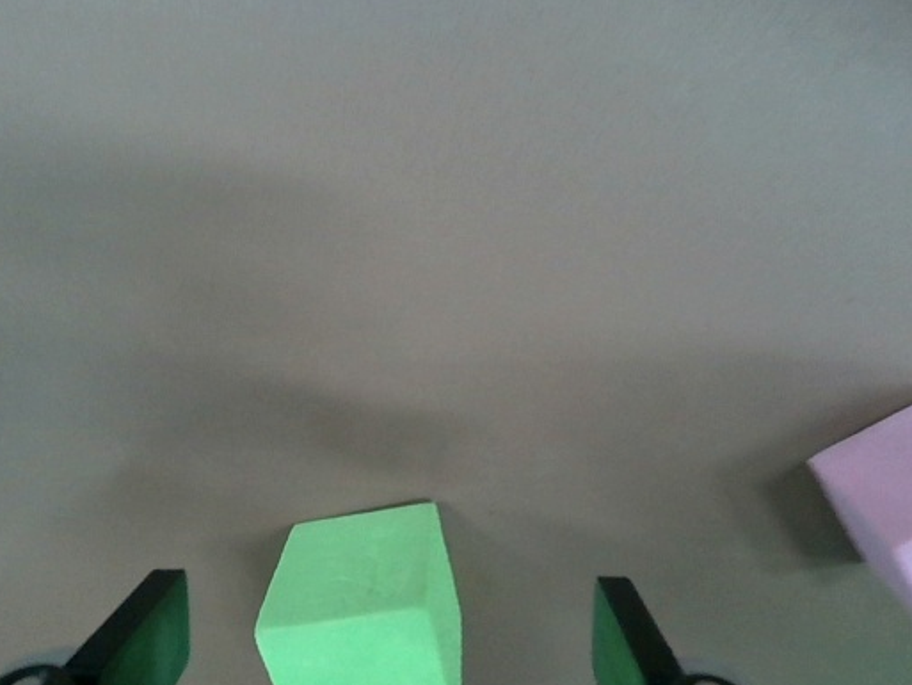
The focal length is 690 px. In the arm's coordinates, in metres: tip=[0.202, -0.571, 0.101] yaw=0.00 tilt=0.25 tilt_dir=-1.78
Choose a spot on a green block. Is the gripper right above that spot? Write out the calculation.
Green block: at (365, 653)
Where the gripper would land: (422, 418)
Offset right in the image: about -0.015 m
Offset up in the image: about -0.048 m
Image right, in the arm's axes = (cos(yaw), sin(yaw)) = (cos(0.00), sin(0.00)) = (1.000, 0.000)
Image up, in the arm's axes = (-sin(yaw), cos(yaw)) = (0.000, 1.000)
Move = offset right * image right + offset up * image up = -0.015 * (1.000, 0.000) + (-0.048) * (0.000, 1.000) = (-0.015, -0.048) m
Goal = tip + move = (0.202, -0.571) + (-0.015, -0.048) = (0.187, -0.619) m
Length of the move = sqrt((-0.015)^2 + (-0.048)^2) = 0.050 m
Lined up (within 0.02 m)? 0.050 >= 0.02, so no
